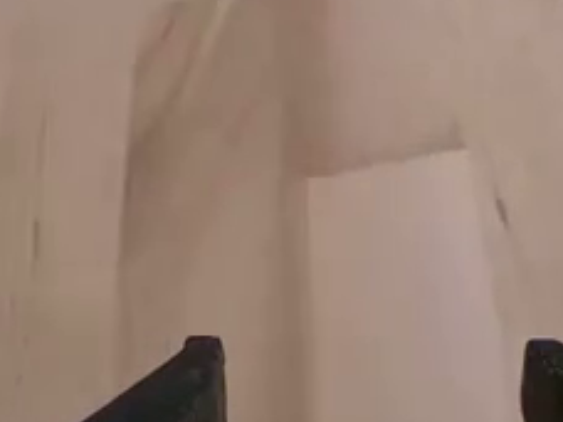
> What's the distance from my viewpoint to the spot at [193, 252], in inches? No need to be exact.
~8 in
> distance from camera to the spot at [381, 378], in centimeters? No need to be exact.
~17 cm
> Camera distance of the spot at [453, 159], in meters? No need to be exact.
~0.20 m
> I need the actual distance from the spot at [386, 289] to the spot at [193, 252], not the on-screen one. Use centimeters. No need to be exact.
~5 cm
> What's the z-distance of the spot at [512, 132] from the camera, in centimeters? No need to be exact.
~19 cm
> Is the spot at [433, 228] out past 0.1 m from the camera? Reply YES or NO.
YES
